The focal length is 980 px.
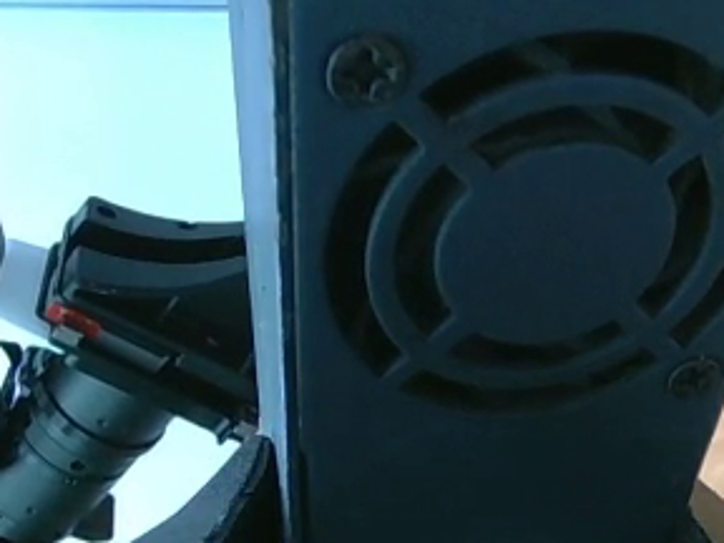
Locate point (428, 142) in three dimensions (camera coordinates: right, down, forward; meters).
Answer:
(0.005, -0.009, 0.067)

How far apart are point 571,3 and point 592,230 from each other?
0.74 inches

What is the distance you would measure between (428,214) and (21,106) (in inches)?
42.37

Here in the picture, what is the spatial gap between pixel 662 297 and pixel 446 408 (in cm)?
2.1

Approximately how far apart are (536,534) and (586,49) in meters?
0.053

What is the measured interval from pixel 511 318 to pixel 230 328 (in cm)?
33.0

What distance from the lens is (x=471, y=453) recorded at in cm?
8.8

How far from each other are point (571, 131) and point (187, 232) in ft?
1.154

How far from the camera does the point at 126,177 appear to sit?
3.531 feet

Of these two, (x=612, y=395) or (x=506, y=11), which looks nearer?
(x=506, y=11)

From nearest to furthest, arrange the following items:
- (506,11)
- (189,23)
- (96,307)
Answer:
1. (506,11)
2. (96,307)
3. (189,23)

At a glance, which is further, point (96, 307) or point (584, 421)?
point (96, 307)

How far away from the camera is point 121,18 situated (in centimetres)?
110.3

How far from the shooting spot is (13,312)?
14.98 inches

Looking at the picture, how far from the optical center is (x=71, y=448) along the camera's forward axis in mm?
415

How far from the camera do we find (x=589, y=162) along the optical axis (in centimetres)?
7.0

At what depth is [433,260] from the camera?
0.074m

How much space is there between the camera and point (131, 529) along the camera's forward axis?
1018 millimetres

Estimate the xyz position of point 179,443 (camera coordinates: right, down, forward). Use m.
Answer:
(-0.187, 0.180, 1.035)

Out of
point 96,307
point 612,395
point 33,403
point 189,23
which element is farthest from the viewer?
point 189,23

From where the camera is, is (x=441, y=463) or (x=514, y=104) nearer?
(x=514, y=104)

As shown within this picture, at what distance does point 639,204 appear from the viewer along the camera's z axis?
2.88 inches

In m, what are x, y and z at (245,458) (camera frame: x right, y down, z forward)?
(-0.015, 0.024, 0.128)
